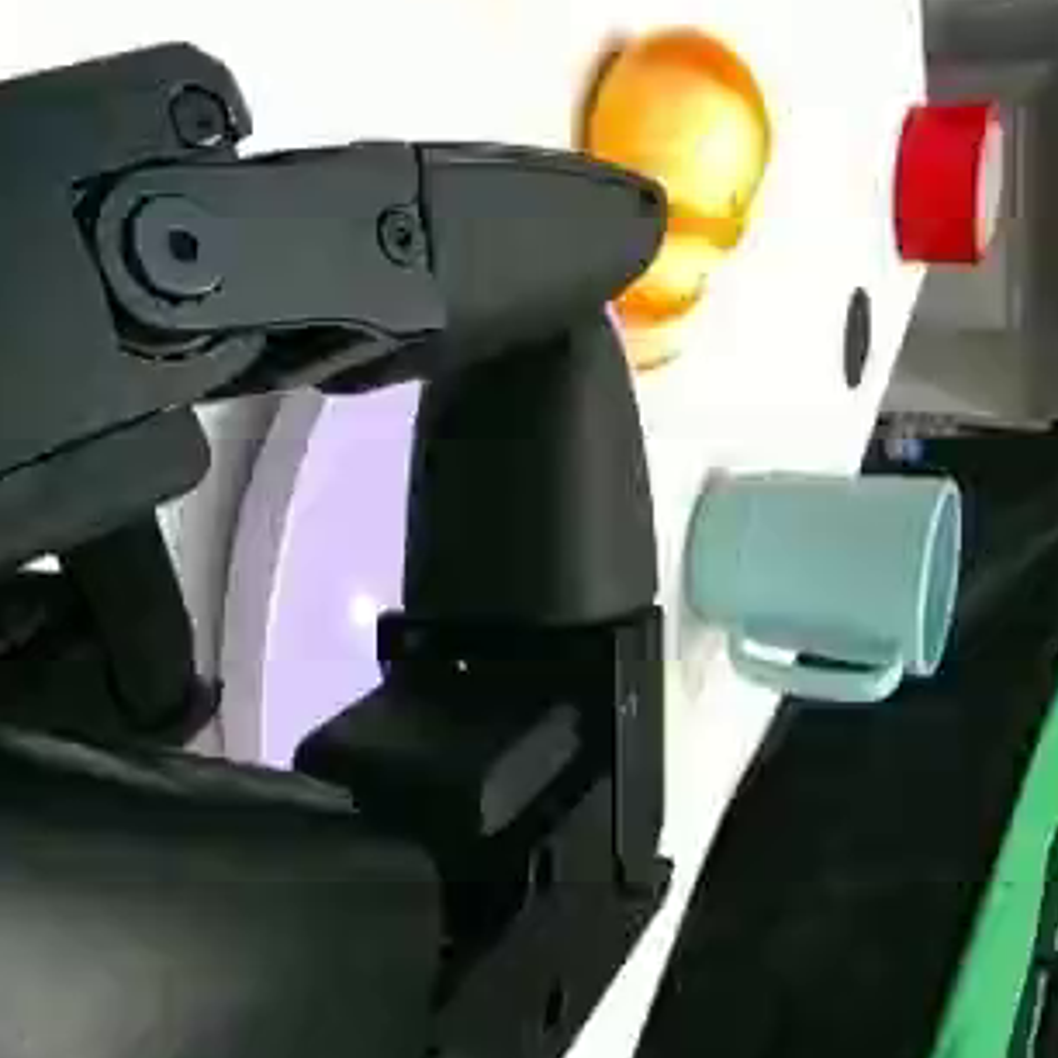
How broad is the mug @ (821,579)?
=> 11.4 centimeters
What distance separates the plate @ (340,551) from the camera?
=> 32.3 centimeters
Between the mug @ (821,579) and the bread @ (689,153), which is nearer the lens?
=> the bread
Measure how far the mug @ (821,579) and the plate @ (340,551) are from each other.
=> 26.0 centimeters
